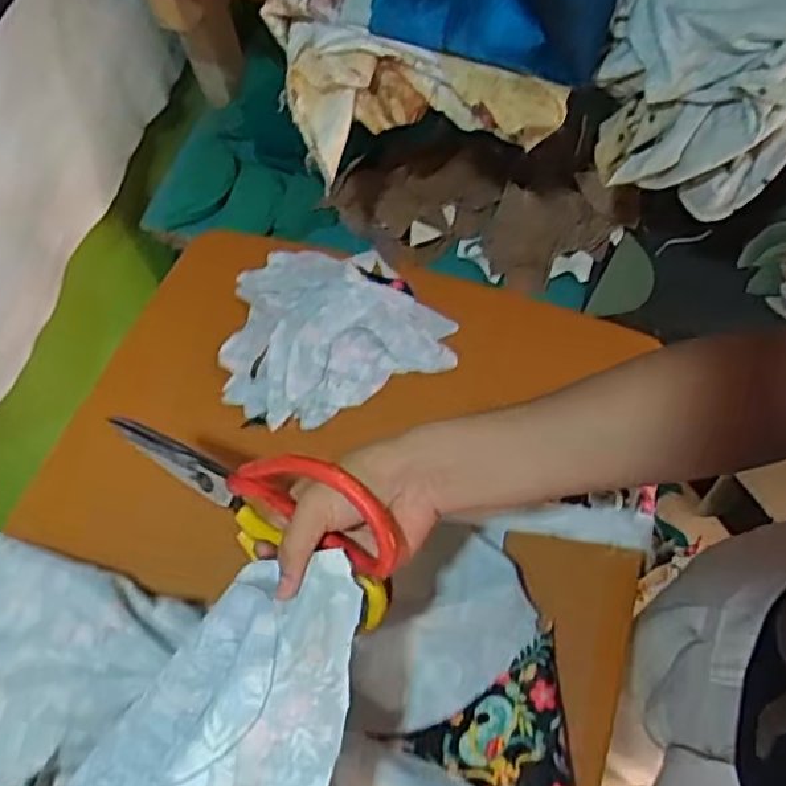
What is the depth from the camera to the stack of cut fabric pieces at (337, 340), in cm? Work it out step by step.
Edge pixels: (218, 355), (457, 357)
Physical size across the view ≈ 21.3 cm
Size in pixels = √((457 − 218)² + (357 − 355)²) = 239 px
Focal length ≈ 780 px
Distance = focal length × physical size / size in pixels = 780 × 21.3 / 239 = 69.5 cm
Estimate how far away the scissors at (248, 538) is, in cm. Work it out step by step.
Edge pixels: (110, 418), (390, 601)
Physical size across the view ≈ 19.5 cm
Size in pixels = √((390 − 110)² + (601 − 418)²) = 334 px
Distance = focal length × physical size / size in pixels = 780 × 19.5 / 334 = 45.5 cm
